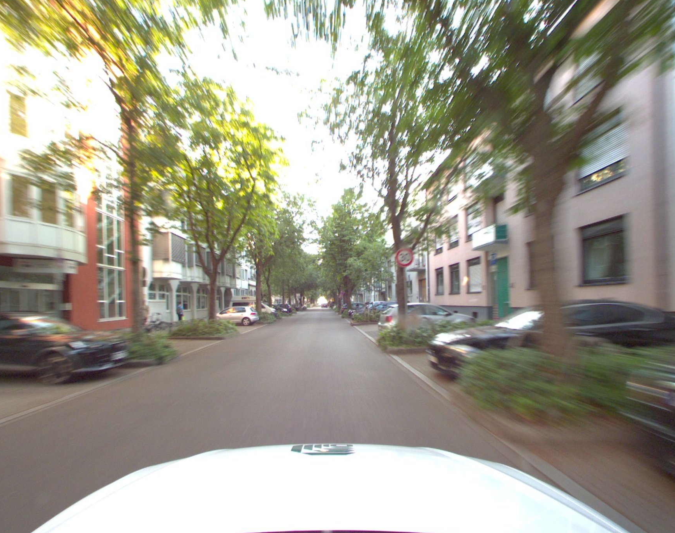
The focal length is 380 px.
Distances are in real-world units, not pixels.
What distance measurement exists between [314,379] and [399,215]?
7.63 m

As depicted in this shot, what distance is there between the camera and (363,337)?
16676 millimetres

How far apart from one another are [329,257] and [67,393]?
1373 inches

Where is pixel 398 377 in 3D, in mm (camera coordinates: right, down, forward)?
(1218, 2229, 7524)

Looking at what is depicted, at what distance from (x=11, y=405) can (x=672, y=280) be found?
1429cm

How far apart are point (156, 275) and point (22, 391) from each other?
18.4 metres

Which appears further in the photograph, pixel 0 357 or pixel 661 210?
pixel 661 210

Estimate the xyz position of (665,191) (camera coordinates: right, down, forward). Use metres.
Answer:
(8.08, -1.78, 10.02)

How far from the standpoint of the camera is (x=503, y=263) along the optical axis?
19167 mm

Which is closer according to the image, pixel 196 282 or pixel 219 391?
pixel 219 391

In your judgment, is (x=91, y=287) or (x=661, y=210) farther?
(x=91, y=287)

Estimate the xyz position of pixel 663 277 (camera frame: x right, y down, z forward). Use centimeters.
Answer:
(804, 31, 986)

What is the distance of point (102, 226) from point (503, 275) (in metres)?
20.7

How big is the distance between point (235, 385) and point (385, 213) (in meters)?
8.41

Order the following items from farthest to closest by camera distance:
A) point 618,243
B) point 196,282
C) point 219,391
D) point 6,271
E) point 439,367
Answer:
point 196,282, point 6,271, point 618,243, point 439,367, point 219,391

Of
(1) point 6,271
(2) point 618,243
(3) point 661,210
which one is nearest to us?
(3) point 661,210

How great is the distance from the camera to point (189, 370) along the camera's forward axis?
28.9 feet

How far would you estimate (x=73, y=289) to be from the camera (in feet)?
54.6

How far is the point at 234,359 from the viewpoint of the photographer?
33.9 ft

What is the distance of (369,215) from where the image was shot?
46.5 feet

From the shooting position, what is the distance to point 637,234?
35.5 ft

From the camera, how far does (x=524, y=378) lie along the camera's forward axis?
183 inches

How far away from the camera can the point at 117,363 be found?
820cm
